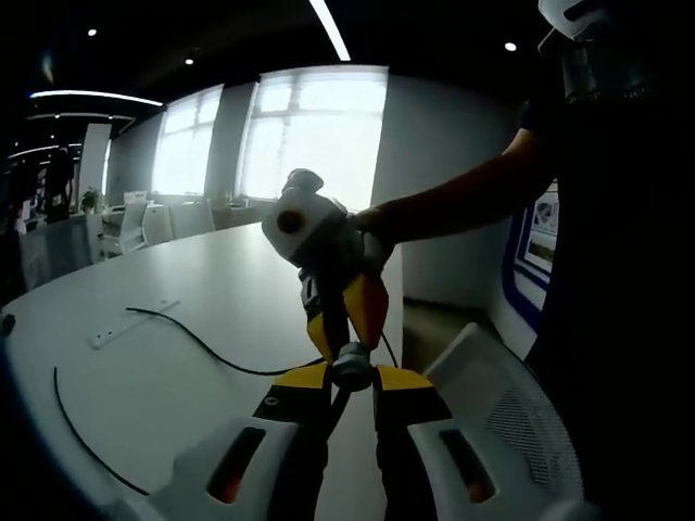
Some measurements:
From where this photo was taken, how far away is pixel (315, 391)? Measure in inches. -> 3.2 in
closer one? pixel (298, 339) / pixel (420, 174) -> pixel (298, 339)
Pixel (253, 367) is how far from the camera? Measure in inches. -> 14.1 in
